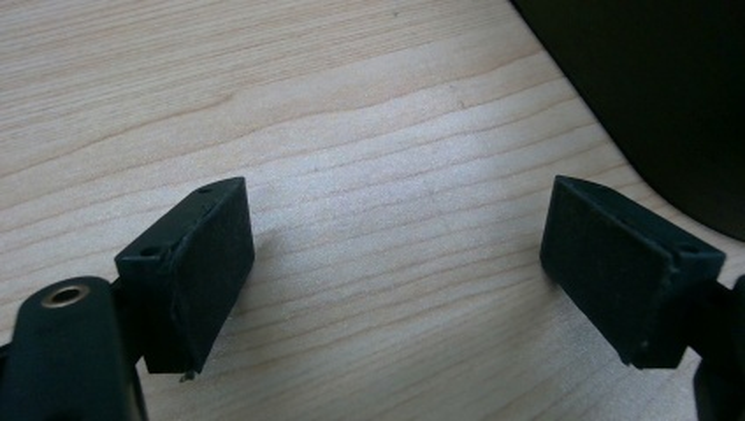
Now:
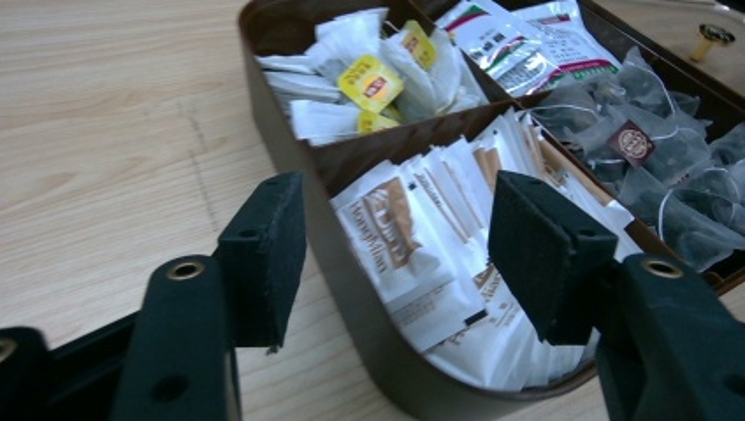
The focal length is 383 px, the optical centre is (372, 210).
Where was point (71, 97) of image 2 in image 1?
out of view
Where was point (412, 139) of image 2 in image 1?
out of view
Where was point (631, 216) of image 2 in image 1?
out of view
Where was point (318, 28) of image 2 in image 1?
out of view
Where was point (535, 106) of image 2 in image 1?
out of view
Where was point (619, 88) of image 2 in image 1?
out of view
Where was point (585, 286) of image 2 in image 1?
on the gripper
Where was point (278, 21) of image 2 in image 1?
out of view
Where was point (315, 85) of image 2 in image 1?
out of view
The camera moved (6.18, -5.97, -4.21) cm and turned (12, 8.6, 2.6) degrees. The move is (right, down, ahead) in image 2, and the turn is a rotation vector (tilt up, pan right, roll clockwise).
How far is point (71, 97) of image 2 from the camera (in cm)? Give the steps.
Match in image 1: out of view, so can't triangulate
Depth by eye: about 24.6 cm
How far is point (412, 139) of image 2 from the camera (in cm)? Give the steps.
Match in image 1: out of view, so can't triangulate
Depth by eye: about 19.4 cm
